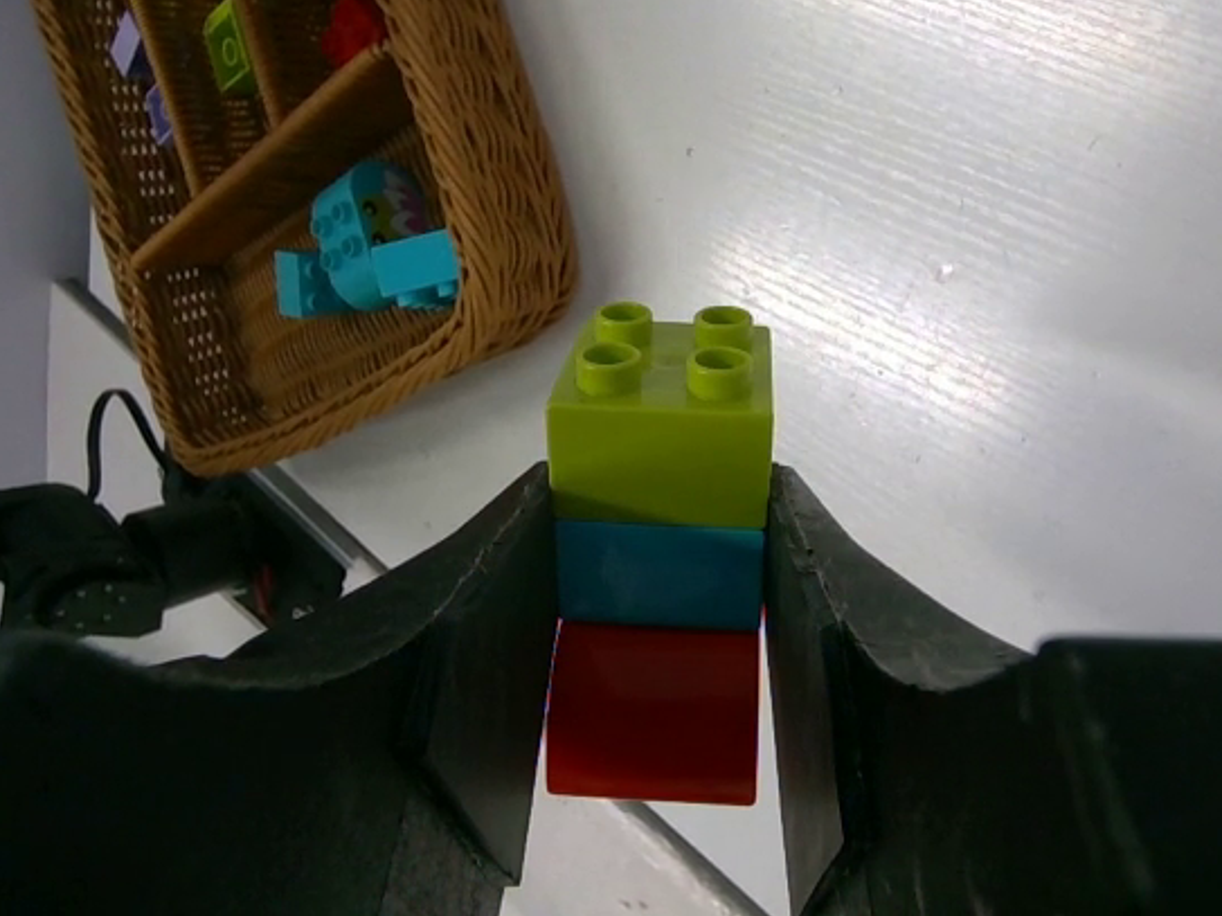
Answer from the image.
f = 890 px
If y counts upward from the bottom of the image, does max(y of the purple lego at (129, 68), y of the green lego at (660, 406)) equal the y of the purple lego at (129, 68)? yes
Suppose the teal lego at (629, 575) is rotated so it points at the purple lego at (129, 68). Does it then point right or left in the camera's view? left
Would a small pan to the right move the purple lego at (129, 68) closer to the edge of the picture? yes
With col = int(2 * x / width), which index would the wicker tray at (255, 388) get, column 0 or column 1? column 0
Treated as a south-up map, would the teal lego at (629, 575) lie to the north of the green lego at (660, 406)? yes
